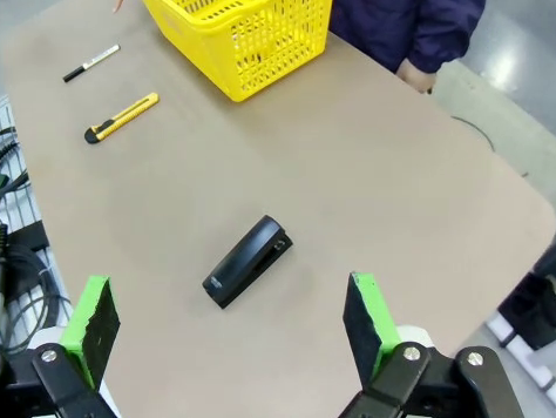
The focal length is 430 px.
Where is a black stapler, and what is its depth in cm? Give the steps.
Location: (266, 241)
Edge pixels: (211, 297), (281, 227)
Apparent size = √((281 - 211)² + (297 - 227)²) = 99 px
Actual size ≈ 11.3 cm
Depth = focal length × actual size / apparent size = 430 × 11.3 / 99 = 49.1 cm
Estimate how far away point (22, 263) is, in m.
0.735
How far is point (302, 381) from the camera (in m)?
0.411
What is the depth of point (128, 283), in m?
0.529
